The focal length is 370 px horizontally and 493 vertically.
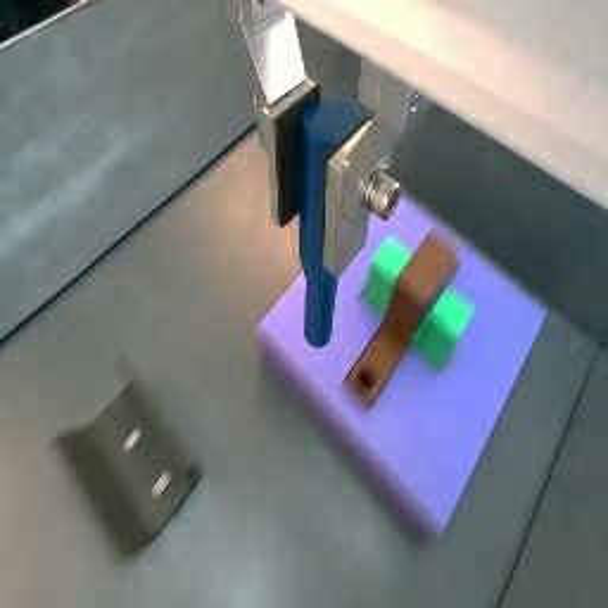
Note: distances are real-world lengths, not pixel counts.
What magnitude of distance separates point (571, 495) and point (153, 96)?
0.619m

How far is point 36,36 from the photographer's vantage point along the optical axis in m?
0.447

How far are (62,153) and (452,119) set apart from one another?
0.499 metres

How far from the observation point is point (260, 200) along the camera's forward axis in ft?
1.786

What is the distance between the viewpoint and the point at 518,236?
472 millimetres

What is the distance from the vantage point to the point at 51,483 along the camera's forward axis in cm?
38.0

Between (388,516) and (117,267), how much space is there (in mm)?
404

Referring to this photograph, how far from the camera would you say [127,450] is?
38.9cm

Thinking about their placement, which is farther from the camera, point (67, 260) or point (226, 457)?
point (67, 260)

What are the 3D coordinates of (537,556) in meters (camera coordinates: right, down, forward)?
(0.226, 0.179, 0.345)

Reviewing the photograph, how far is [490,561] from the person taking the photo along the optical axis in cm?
35.9

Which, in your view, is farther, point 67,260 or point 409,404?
point 67,260

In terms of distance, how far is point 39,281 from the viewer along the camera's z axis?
45.8 centimetres

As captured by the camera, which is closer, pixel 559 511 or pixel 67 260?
pixel 559 511

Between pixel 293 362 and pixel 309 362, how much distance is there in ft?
0.056

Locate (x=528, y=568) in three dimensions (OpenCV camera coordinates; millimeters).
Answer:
(216, 186, 343)

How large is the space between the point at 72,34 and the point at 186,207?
209 mm

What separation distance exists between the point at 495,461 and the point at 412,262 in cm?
20.2

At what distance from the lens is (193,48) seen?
55.2cm

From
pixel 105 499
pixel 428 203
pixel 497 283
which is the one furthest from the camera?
pixel 428 203

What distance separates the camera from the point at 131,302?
470 millimetres

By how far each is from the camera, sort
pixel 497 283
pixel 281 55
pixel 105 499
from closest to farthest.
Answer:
1. pixel 281 55
2. pixel 105 499
3. pixel 497 283

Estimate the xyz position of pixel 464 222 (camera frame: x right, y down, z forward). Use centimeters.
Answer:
(23.2, -8.5, 51.3)
